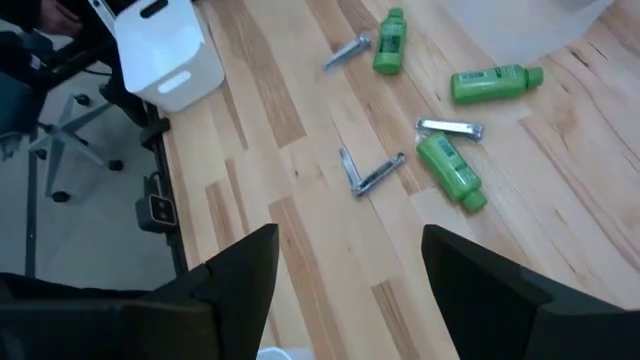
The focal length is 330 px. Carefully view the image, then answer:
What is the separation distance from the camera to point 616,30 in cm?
38.7

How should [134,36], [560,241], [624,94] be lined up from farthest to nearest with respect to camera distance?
1. [134,36]
2. [624,94]
3. [560,241]

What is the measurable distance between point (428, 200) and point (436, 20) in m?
0.269

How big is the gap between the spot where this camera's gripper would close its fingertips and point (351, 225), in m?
0.305

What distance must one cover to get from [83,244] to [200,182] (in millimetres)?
1546

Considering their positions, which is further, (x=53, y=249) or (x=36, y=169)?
(x=36, y=169)

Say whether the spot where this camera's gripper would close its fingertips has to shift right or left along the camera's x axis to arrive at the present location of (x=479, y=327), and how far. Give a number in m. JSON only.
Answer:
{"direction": "right", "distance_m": 0.026}

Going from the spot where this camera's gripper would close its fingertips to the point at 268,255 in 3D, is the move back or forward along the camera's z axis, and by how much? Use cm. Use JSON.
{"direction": "back", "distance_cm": 1.9}

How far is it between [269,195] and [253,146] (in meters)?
0.086

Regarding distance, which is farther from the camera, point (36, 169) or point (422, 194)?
point (36, 169)

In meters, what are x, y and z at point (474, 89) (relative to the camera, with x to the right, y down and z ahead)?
(0.187, -0.113, 0.392)

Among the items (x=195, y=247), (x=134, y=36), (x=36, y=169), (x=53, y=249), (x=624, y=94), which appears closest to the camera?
(x=624, y=94)

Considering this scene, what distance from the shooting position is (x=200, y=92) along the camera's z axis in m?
0.546

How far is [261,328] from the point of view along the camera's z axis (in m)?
0.088

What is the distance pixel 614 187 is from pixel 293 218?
36.2 centimetres

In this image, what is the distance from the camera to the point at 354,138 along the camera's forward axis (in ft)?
1.467

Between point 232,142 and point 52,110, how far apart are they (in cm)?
206.9

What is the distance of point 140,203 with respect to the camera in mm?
455

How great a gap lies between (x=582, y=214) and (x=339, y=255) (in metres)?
0.267

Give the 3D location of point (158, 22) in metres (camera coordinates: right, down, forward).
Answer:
(-0.300, -0.295, 0.595)

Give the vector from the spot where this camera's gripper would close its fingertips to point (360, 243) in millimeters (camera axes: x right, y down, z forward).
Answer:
(39, 57, 291)

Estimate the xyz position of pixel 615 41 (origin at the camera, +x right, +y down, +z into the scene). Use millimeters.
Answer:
(351, -167, 383)

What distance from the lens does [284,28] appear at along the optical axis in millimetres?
552

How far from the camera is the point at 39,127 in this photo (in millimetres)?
1726

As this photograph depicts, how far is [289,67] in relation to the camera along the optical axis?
522mm

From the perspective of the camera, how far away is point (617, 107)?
0.361 metres

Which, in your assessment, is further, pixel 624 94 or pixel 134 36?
pixel 134 36
